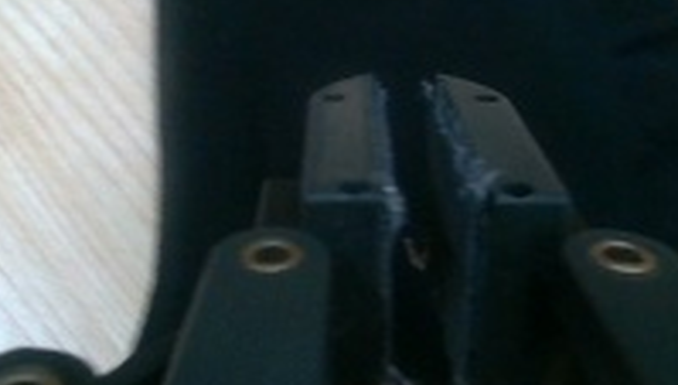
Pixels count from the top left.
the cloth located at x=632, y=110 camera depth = 0.19 m
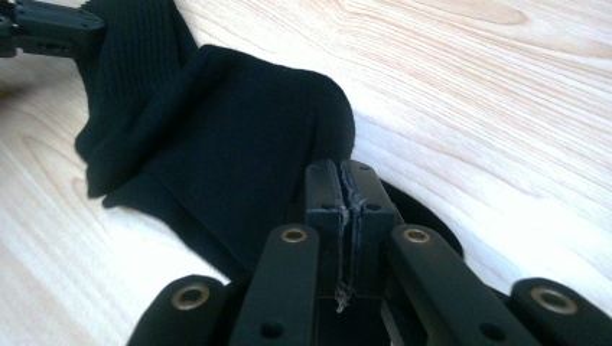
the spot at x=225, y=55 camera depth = 0.18 m
